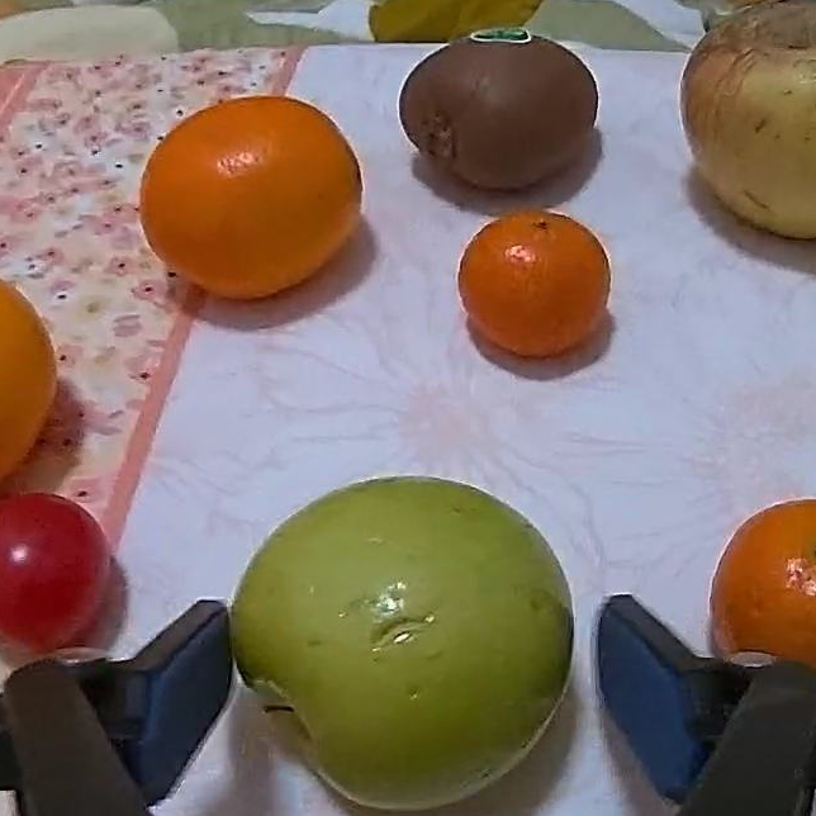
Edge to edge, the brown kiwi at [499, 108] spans 52 mm.
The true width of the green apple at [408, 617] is 49 mm.
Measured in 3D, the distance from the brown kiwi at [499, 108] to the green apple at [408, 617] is 168 mm.
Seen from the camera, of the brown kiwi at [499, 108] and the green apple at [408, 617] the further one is the brown kiwi.
